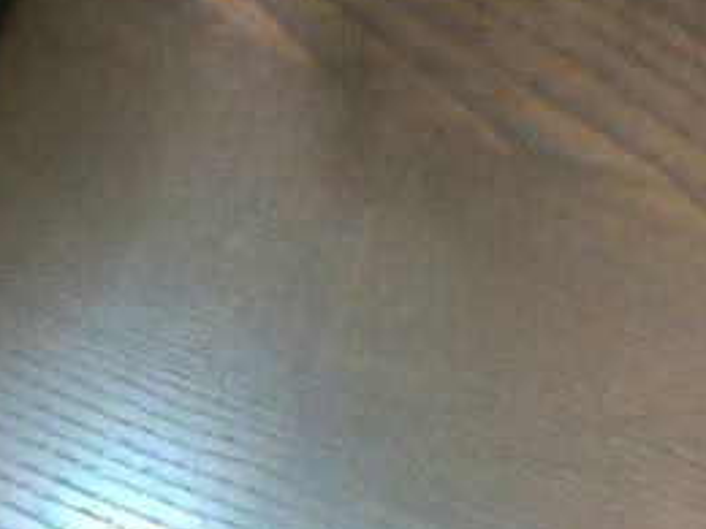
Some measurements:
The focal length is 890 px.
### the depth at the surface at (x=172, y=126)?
29.3 cm

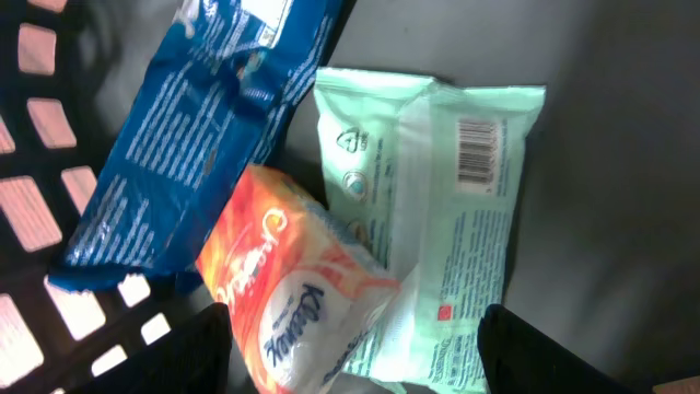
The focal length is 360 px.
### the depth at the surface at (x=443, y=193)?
12.3 cm

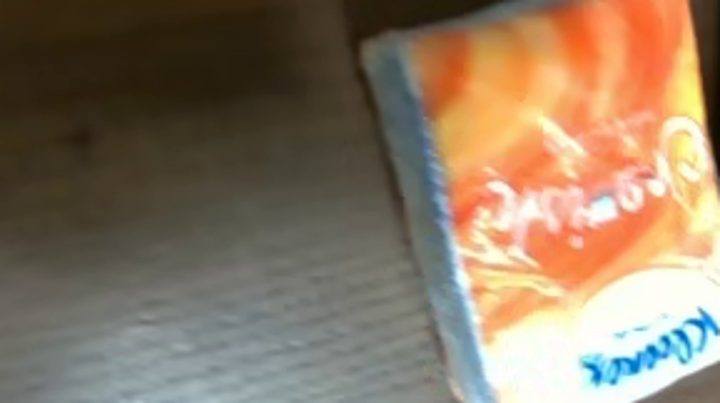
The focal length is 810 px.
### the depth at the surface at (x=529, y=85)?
11.7 cm

